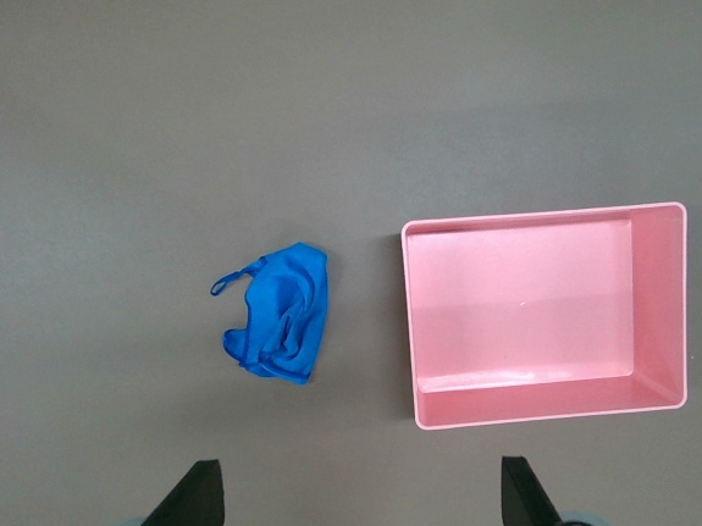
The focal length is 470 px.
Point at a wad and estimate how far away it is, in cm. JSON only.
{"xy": [278, 331], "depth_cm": 60.6}
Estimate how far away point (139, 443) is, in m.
0.656
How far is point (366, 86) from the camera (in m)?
0.596
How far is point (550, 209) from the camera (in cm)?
62.0
